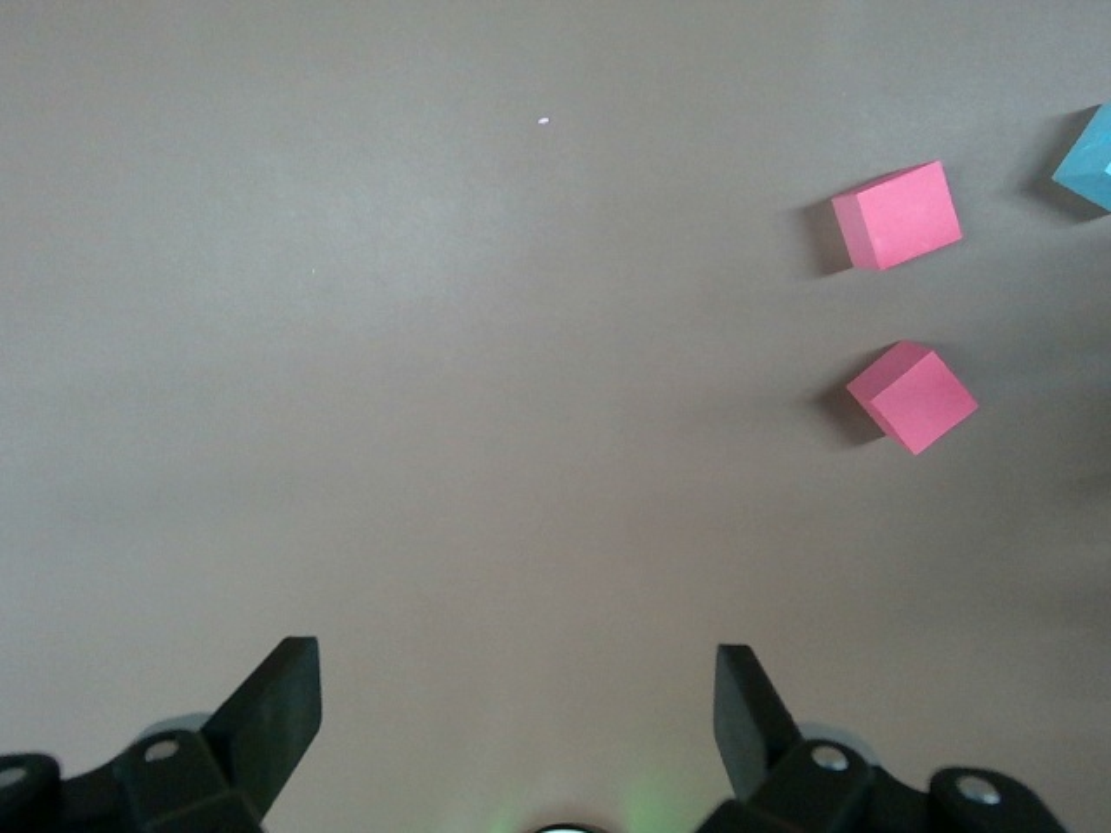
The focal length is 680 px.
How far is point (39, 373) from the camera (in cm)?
62.4
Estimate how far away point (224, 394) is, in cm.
61.7
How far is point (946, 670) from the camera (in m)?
0.64
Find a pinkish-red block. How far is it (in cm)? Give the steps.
Pixel: (896, 217)
Opposite edges: (884, 178), (912, 258)
Span in the image = sqrt((912 - 884)^2 + (258 - 178)^2) = 85 px
True span ≈ 6.2 cm
Distance = focal length * true span / span in the image = 680 * 6.2 / 85 = 49.6 cm
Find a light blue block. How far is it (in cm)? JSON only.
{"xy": [1085, 169], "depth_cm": 48.8}
